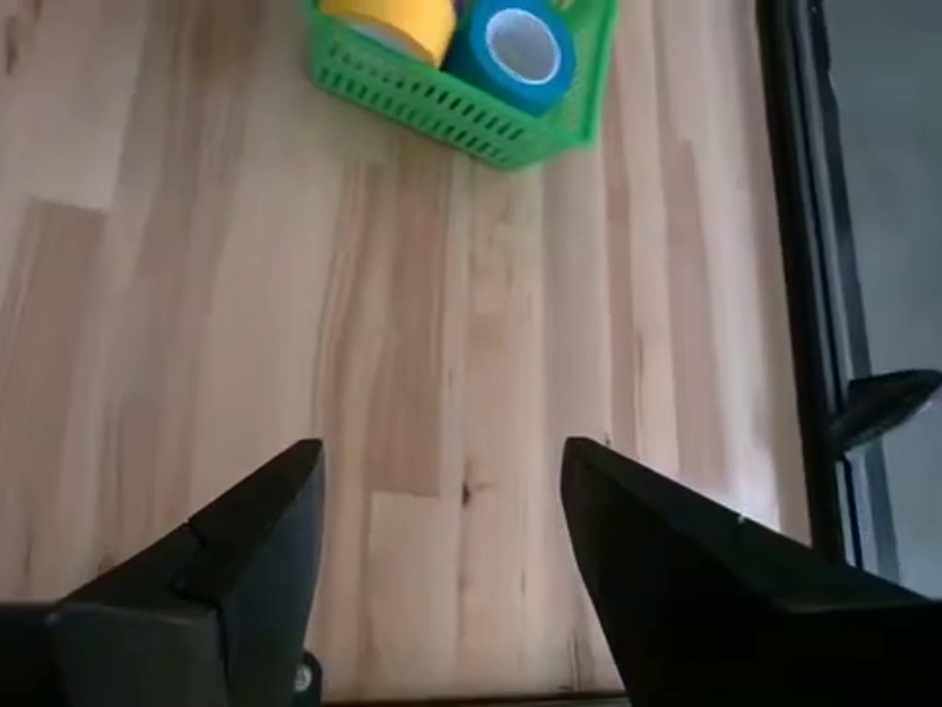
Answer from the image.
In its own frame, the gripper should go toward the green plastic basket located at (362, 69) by 2.5 cm to the left and 7.7 cm up.
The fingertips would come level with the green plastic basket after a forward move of 23.5 cm.
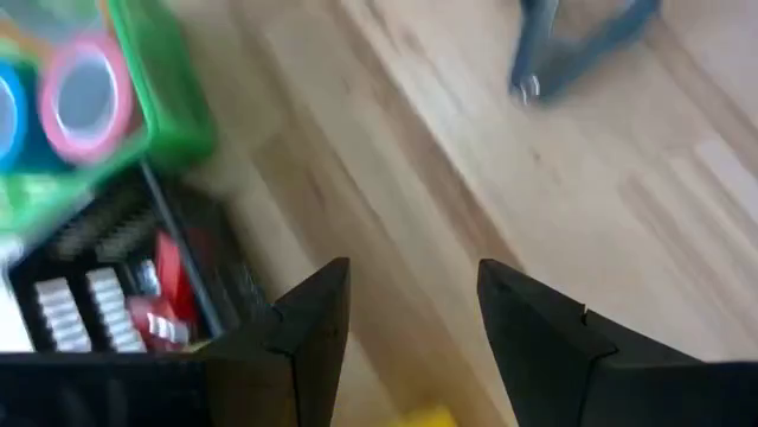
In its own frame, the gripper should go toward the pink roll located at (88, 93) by 14.6 cm to the left and 4.9 cm up.
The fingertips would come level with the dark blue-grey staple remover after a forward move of 6.5 cm.
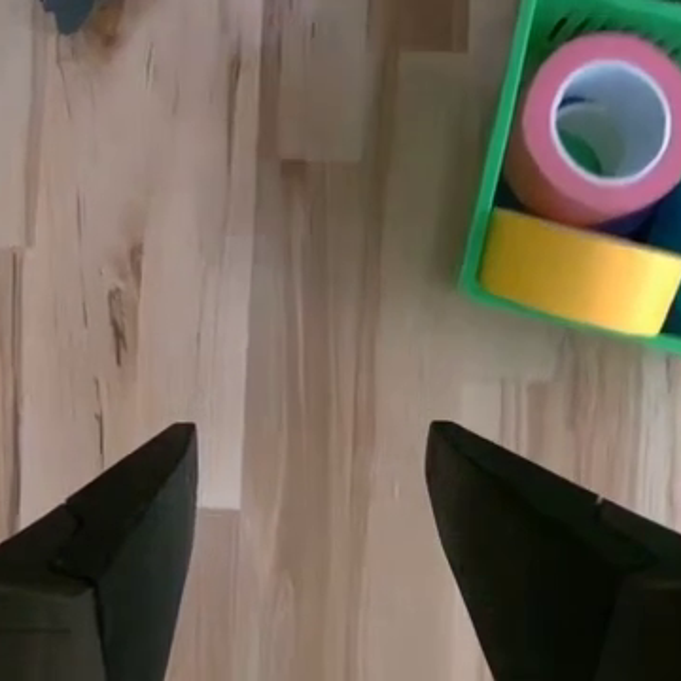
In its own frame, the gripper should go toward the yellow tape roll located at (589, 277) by 8.3 cm to the right and 1.2 cm up.
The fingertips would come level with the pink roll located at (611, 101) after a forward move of 13.5 cm.
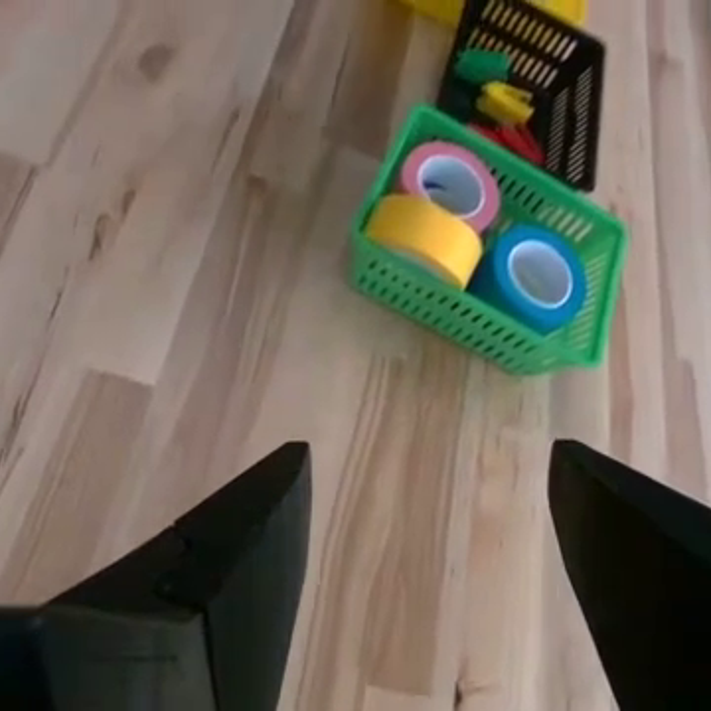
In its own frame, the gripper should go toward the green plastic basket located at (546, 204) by 9.2 cm to the right and 0.6 cm up.
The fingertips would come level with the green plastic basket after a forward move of 30.6 cm.
